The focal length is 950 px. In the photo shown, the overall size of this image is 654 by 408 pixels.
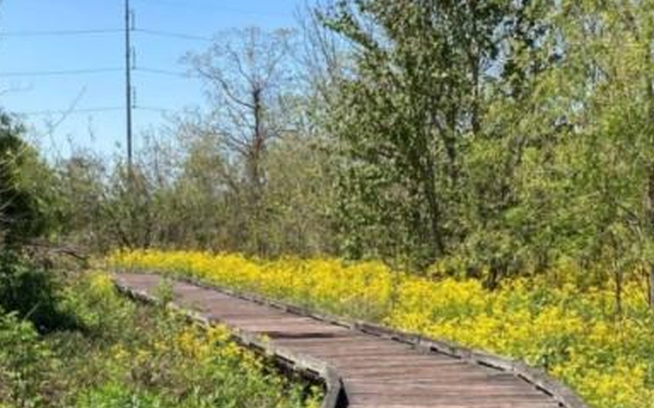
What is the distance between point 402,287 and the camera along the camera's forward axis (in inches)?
651

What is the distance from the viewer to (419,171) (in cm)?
1878

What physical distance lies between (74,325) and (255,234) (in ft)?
63.2

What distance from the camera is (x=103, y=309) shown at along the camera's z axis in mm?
16341

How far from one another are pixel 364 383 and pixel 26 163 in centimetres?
892

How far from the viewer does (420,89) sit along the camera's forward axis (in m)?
18.4

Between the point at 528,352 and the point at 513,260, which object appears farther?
the point at 513,260

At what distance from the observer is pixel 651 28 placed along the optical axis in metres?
11.4

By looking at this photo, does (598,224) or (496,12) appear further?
(496,12)

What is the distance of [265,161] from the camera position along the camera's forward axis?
34853mm

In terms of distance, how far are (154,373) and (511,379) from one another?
374cm

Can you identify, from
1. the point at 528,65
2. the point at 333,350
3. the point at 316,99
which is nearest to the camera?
the point at 333,350

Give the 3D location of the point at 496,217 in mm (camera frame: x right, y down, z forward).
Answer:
(3060, 260, 17452)

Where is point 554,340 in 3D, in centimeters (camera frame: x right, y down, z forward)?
(270, 164, 1142)

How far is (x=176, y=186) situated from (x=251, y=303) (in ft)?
69.2

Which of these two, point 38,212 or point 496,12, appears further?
point 496,12

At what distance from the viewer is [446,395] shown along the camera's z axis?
824 centimetres

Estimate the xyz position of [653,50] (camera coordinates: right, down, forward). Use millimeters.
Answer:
(3748, -1762, 11276)

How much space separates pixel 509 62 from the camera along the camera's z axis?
60.4 ft

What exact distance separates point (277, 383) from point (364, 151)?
9.79 metres

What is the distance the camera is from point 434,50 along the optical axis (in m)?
18.2

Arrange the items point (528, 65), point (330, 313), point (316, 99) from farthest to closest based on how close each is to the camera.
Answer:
point (316, 99) → point (528, 65) → point (330, 313)

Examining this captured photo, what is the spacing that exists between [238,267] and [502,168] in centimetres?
924
